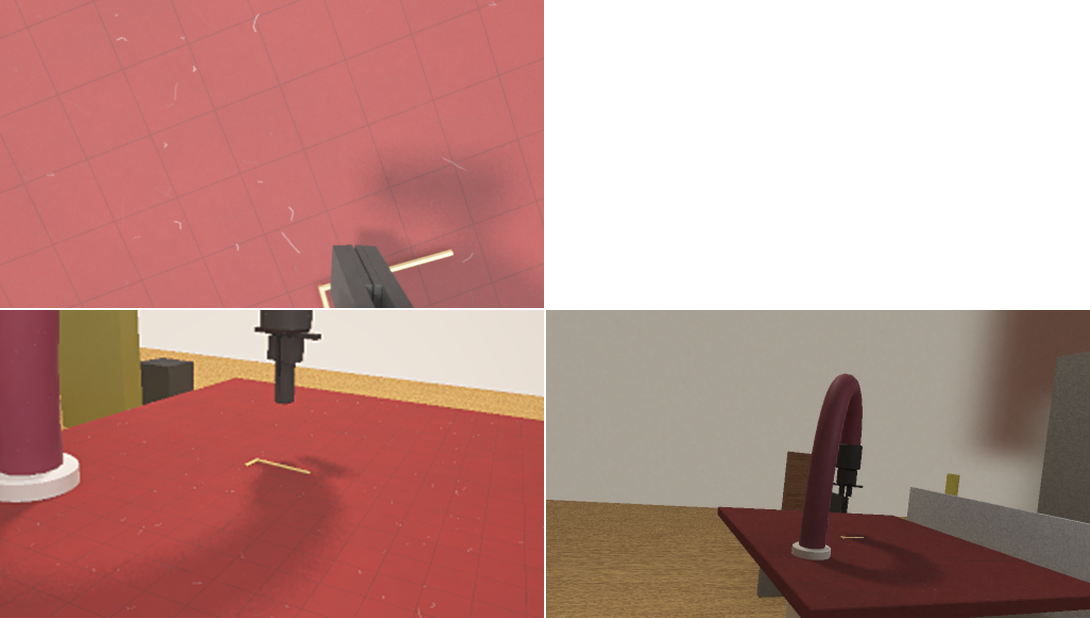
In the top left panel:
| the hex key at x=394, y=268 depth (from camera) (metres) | 0.239 |
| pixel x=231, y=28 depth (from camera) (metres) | 0.220 |
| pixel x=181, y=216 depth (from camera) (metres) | 0.234 |
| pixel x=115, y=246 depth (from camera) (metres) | 0.236 |
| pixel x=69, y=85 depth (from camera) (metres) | 0.222 |
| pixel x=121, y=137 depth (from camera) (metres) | 0.227 |
